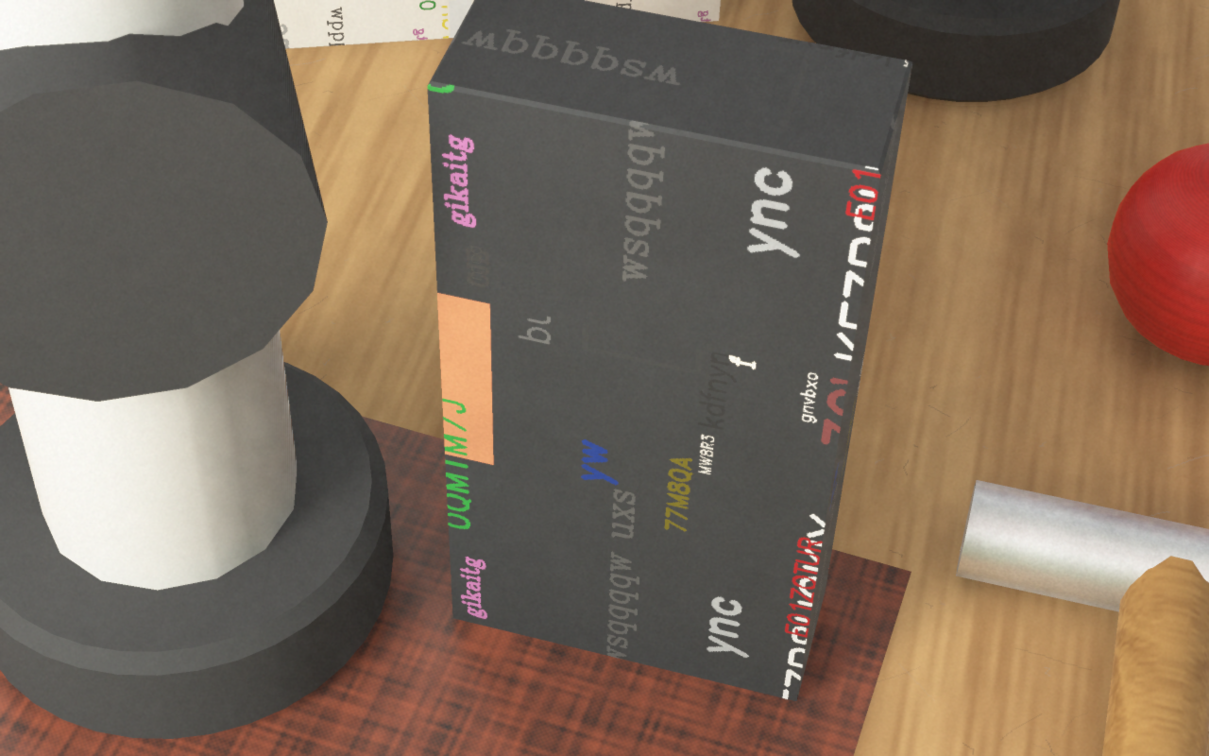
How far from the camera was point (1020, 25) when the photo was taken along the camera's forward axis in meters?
0.677

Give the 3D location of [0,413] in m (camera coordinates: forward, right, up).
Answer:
(0.591, -0.174, -0.010)

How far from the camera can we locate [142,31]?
39.1cm

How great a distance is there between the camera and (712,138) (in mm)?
405

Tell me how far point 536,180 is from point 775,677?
0.163m

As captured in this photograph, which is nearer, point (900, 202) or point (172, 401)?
point (172, 401)

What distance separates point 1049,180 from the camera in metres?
0.674

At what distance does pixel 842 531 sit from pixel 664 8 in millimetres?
235

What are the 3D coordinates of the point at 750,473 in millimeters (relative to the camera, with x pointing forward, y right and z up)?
(471, 33, -22)

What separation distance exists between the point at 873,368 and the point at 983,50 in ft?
0.438

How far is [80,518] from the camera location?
491 mm

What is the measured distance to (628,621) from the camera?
523 millimetres

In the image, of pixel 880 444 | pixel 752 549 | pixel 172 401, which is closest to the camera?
pixel 172 401

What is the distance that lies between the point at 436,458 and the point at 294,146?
0.638 ft

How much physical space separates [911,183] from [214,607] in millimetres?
285

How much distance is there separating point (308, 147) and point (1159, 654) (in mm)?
246

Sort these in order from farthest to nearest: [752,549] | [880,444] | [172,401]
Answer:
1. [880,444]
2. [752,549]
3. [172,401]

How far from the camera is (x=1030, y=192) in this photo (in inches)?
26.36

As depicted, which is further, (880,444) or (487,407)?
(880,444)

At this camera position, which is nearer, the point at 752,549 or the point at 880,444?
the point at 752,549

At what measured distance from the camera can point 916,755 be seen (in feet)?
1.702

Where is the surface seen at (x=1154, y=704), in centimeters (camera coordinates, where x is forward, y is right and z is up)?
(50.1, 13.4, -8.0)

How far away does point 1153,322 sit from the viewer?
1.947 ft
